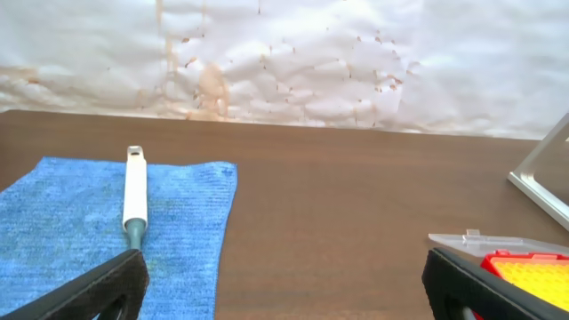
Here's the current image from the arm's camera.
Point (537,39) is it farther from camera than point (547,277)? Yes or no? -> yes
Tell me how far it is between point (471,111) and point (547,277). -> 46.2 cm
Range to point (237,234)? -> 34.0 cm
